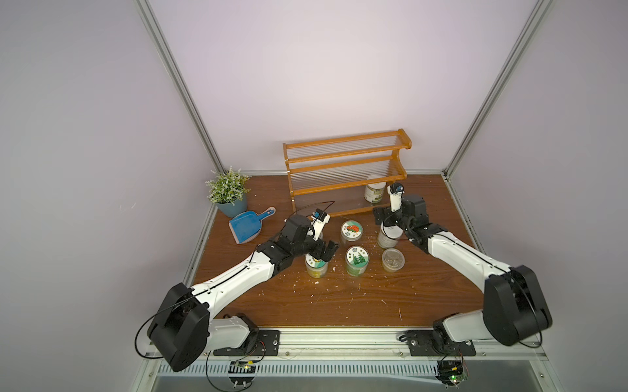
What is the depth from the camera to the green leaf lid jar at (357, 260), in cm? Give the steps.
Physical span: about 11.2 cm
Edge pixels: (357, 245), (357, 276)
Span in pixels = 276 - 245 = 31 px
Focal length: about 240 px
Distance = focal length * physical span / span in pixels = 240 * 11.2 / 31 = 86.7 cm
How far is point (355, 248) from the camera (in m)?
0.868
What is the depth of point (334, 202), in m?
0.682
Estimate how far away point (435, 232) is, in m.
0.626
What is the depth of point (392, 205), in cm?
79.3
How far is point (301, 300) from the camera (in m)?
0.842
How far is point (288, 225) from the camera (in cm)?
63.1
